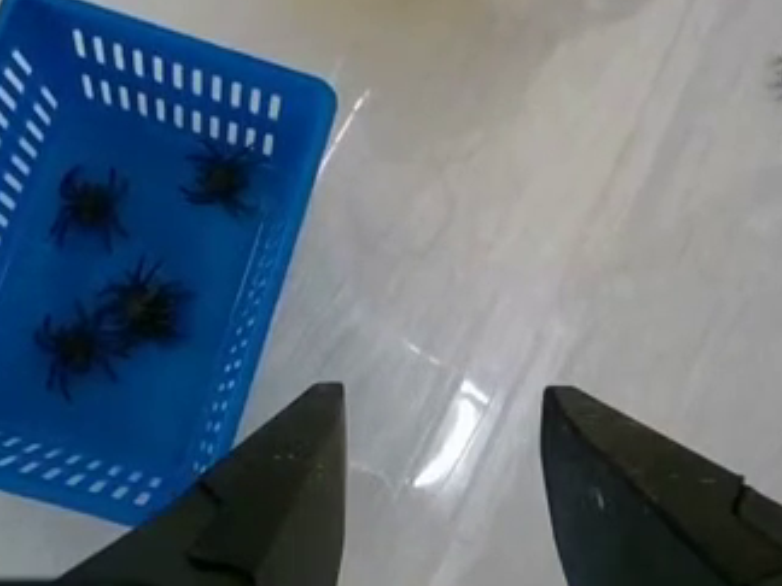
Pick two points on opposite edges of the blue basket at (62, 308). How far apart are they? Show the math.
True size ≈ 15.3 cm
Edge pixels: (4, 488), (155, 25)
Size in pixels = √((155 - 4)² + (488 - 25)²) = 487 px
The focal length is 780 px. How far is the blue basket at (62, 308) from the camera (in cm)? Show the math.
Depth = focal length · true size / size in pixels = 780 · 15.3 / 487 = 24.5 cm
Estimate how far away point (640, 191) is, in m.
0.339
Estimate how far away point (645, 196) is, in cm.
33.9
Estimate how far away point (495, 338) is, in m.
0.314
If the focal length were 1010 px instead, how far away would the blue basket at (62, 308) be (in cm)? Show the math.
Depth = focal length · true size / size in pixels = 1010 · 15.3 / 487 = 31.7 cm
